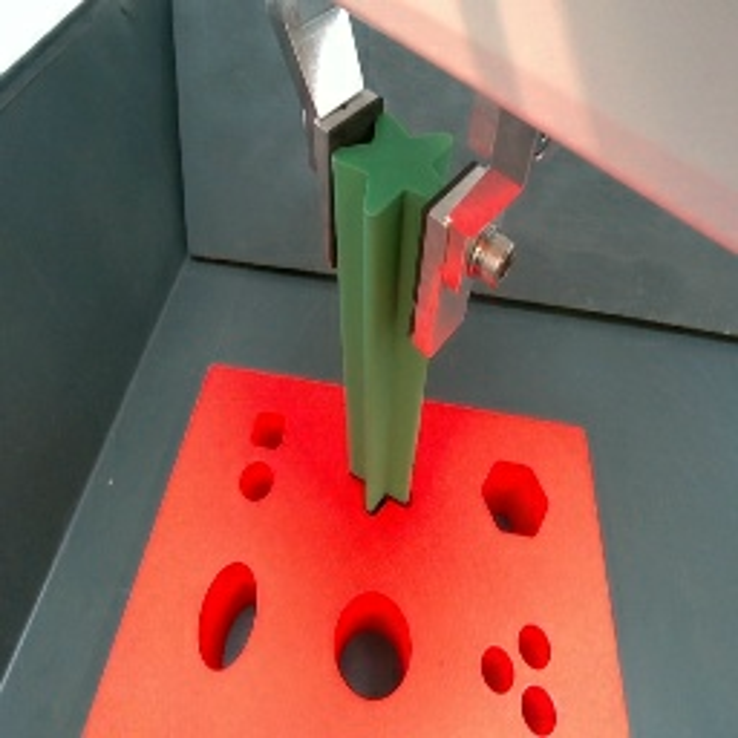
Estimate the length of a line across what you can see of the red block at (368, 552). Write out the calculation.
Actual size ≈ 22.8 cm
Edge pixels: (148, 552), (601, 552)
Size in the image = 601 - 148 = 453 px
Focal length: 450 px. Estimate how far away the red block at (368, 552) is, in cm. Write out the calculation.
Depth = focal length × actual size / size in the image = 450 × 22.8 / 453 = 22.6 cm
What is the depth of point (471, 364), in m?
0.348
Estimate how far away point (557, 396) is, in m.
0.334
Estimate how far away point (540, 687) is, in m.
0.198
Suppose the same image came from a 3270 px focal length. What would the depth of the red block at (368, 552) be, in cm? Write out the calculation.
Depth = focal length × actual size / size in the image = 3270 × 22.8 / 453 = 164.6 cm
